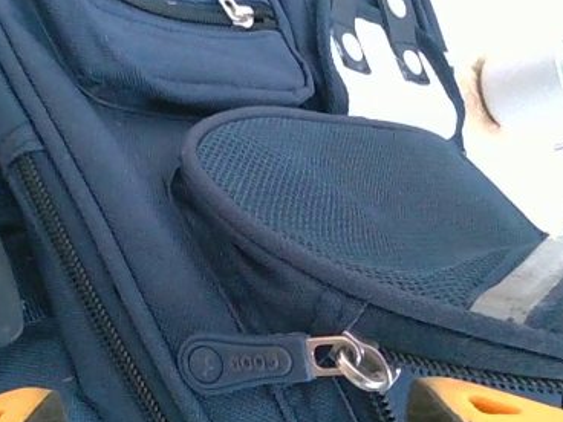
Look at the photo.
Prompt: Which way, right or left, should the zip seen at column 39, row 194 be shifted to be centred horizontally in the image?
Response: Right

Prompt: Estimate from the photo: is the backpack seen at column 66, row 71 within 40 mm of the gripper's fingertips in a straight line?
Response: Nope

Prompt: To get to the zip seen at column 39, row 194, what vertical direction in the photo does the backpack seen at column 66, row 71 need to move in?
Response: Down

